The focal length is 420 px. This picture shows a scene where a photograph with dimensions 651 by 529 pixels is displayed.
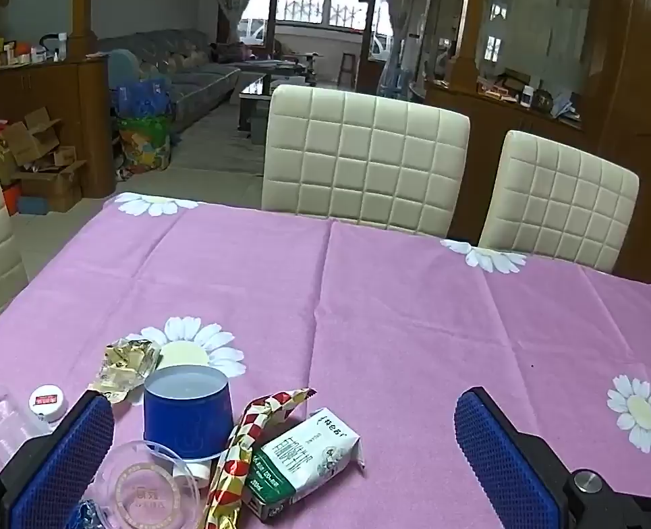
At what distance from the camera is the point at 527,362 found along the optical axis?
484 millimetres

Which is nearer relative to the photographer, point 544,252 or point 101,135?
point 544,252

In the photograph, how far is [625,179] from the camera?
75.7 cm

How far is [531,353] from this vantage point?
19.75 inches

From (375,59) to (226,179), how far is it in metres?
3.731

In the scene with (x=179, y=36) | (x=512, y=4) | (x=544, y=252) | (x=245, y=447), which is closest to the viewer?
(x=245, y=447)

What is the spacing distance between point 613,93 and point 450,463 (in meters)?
2.022

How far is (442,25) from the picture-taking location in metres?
4.150

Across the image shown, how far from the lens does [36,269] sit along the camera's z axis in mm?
1605

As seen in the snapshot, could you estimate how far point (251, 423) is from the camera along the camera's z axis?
1.000 ft

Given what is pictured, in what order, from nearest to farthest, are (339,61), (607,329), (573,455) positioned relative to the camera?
(573,455)
(607,329)
(339,61)

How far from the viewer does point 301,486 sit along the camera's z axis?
286 mm

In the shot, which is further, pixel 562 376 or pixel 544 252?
pixel 544 252

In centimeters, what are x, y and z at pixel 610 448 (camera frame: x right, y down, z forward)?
(35.0, 21.2, 37.7)

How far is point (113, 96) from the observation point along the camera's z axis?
226.3cm

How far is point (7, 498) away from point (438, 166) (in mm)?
819

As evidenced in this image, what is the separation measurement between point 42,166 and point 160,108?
2.872 ft

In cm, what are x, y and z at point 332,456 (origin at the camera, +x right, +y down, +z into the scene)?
(0.8, 15.2, 30.7)

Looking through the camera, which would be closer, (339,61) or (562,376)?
(562,376)

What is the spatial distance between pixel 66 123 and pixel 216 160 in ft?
3.765

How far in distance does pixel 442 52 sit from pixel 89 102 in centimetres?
385.9

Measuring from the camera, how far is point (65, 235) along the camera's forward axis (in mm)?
1863

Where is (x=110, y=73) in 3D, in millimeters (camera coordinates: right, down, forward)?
(-1356, -1268, 2241)
